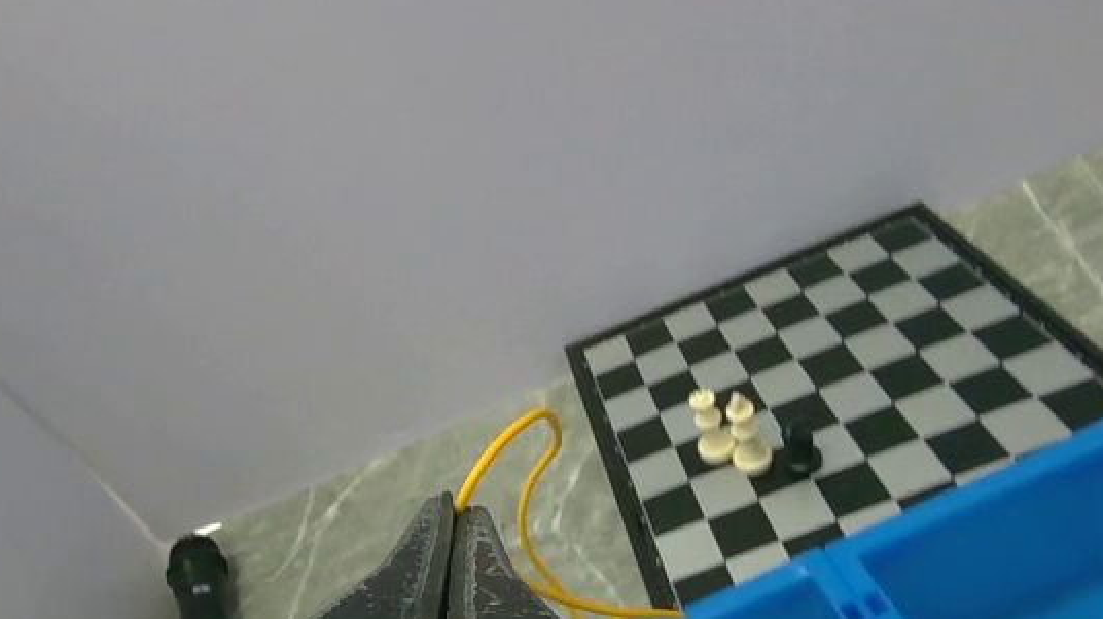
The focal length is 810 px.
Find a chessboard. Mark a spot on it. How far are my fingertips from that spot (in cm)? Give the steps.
Where the fingertips would meet: at (461, 518), depth ≈ 14.9 cm
Chessboard: at (887, 340), depth ≈ 56.7 cm
Ahead = object depth - fingertip depth = 56.7 - 14.9 = 41.8 cm
Right of the fingertips ≈ 28.5 cm
Down from the fingertips ≈ -7.6 cm
Distance = √(ahead² + right² + down²) = √(41.8² + 28.5² + (-7.6)²) = 51.2 cm
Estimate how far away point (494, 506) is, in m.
0.634
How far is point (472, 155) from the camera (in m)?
0.579
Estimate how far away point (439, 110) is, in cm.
55.4
